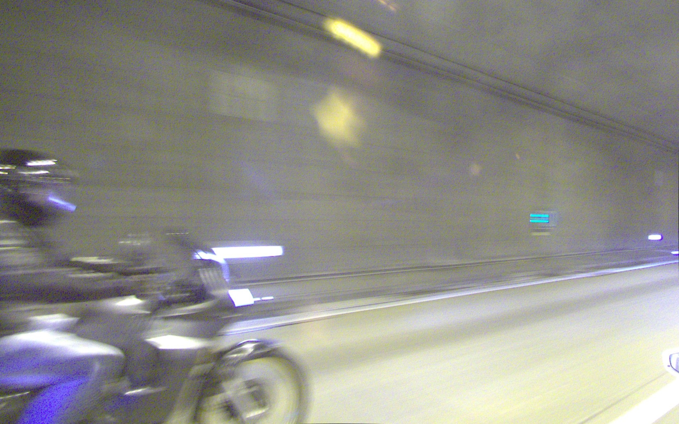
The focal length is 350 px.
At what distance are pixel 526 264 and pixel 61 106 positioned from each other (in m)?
10.5

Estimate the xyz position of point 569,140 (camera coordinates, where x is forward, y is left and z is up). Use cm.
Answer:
(1226, -801, 249)

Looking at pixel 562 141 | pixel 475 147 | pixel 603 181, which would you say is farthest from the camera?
pixel 603 181

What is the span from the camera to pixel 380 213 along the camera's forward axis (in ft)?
26.2

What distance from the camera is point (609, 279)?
8.34 meters

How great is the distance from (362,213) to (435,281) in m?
2.12

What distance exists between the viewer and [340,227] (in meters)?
7.37

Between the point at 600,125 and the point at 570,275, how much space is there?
7728 mm

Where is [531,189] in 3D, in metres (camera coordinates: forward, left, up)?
(11.11, -6.05, 0.77)

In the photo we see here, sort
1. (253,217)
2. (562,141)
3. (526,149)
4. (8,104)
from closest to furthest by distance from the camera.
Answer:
(8,104) → (253,217) → (526,149) → (562,141)

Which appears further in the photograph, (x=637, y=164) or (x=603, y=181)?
(x=637, y=164)

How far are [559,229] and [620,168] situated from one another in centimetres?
536

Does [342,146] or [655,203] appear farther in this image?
[655,203]

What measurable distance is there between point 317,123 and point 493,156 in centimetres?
569

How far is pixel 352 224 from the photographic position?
7572 millimetres

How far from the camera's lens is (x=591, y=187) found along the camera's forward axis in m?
13.4

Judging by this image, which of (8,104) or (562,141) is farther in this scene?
(562,141)

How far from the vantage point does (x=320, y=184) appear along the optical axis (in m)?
7.10

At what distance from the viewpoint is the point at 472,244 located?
9.69 meters

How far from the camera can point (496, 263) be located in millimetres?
9508

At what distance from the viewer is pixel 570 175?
12.4 meters

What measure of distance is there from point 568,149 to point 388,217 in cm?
832

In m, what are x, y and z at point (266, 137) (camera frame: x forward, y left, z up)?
(6.42, 1.40, 1.36)
